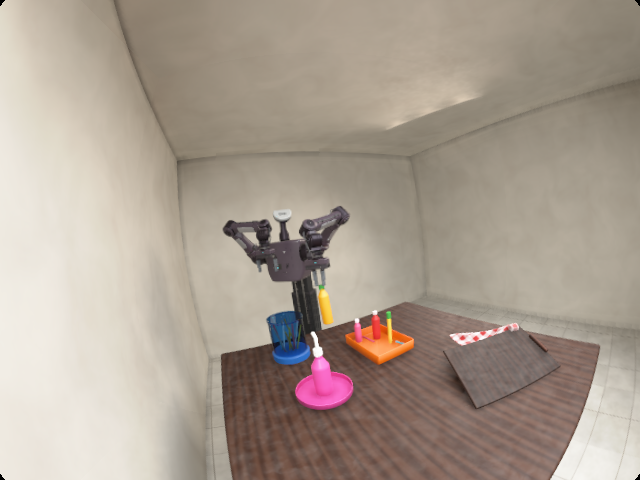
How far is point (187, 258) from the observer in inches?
95.95

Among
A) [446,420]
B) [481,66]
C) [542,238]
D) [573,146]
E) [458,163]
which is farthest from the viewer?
[458,163]

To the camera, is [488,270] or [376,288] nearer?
[488,270]

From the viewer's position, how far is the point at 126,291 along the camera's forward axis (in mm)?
802

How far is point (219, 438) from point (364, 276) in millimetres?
2685

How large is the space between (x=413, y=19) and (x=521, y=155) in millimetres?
2181

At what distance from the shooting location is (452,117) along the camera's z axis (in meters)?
2.15

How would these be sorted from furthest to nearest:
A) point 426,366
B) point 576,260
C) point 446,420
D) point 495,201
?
point 495,201 > point 576,260 > point 426,366 > point 446,420

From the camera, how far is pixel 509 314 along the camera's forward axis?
226.9cm

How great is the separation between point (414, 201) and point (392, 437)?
3.72 metres

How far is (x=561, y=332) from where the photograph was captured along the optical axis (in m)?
1.43

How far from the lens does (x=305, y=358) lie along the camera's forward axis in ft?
3.53

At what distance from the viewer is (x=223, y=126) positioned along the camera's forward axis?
1.89m

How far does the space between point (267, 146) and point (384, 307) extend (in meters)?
2.79

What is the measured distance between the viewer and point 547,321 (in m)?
1.74

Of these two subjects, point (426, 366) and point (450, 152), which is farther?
point (450, 152)

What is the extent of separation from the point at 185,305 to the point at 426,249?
140.69 inches

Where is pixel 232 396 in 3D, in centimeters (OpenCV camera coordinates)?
(-35.7, 63.8, 78.4)

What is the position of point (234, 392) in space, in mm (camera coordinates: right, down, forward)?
(-357, 637, 813)

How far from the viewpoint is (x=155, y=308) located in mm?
1147

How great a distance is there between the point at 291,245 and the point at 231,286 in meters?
1.49

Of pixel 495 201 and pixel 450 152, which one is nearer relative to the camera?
pixel 495 201

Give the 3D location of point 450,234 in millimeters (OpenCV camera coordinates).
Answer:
(1962, -83, 3226)
